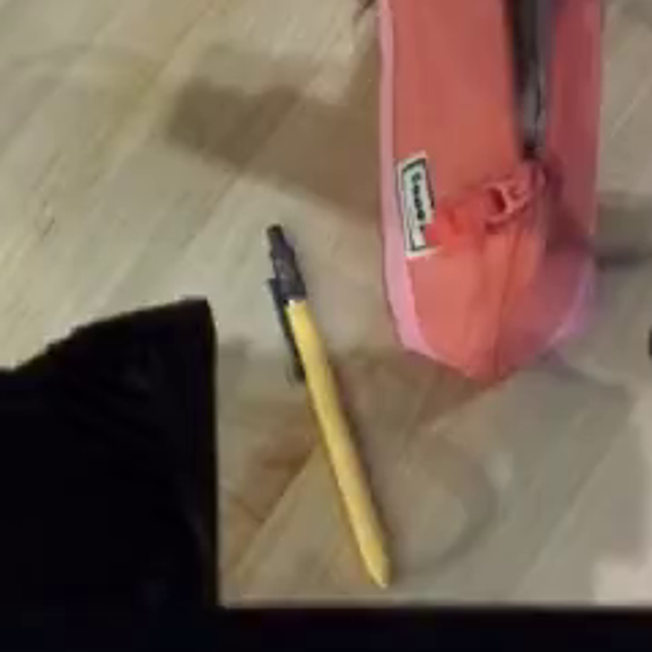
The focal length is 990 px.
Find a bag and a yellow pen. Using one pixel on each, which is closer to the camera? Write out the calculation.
Bag: at (486, 135), depth ≈ 32.7 cm
Yellow pen: at (287, 287), depth ≈ 40.3 cm
Comparison: 32.7 < 40.3
Answer: bag
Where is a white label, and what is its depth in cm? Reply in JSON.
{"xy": [416, 167], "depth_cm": 36.1}
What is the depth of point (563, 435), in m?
0.39
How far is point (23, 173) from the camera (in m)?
0.43
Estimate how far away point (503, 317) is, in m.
0.33
